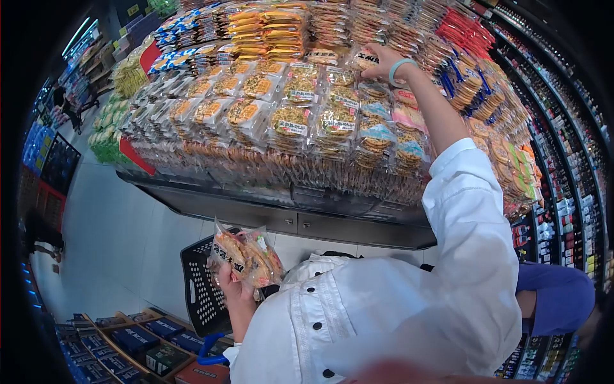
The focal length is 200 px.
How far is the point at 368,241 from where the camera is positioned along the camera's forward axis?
133.5cm

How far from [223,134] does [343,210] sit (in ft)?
1.678

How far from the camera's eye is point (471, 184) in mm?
215

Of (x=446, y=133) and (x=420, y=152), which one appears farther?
(x=420, y=152)

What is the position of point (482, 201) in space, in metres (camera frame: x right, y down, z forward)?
(0.207, -0.005, 0.189)

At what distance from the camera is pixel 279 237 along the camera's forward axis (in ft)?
4.772

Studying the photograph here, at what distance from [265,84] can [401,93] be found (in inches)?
13.41

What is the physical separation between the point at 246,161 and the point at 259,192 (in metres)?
0.252

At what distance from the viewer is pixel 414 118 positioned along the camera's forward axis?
1.327 ft

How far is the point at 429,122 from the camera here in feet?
0.936

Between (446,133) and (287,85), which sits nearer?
(446,133)

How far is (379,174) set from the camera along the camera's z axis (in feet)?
1.587

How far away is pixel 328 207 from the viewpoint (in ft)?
2.481

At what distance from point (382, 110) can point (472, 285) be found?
40.0cm

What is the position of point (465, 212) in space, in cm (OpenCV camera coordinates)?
(18.3, 0.9, 19.9)

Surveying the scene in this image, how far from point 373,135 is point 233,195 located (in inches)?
25.42

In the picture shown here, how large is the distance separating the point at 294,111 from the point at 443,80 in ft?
1.537

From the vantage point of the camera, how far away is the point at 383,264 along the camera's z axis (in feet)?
0.853

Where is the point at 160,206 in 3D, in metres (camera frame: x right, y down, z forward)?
(-1.287, 0.007, 1.215)

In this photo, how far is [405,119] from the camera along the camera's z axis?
0.402 meters
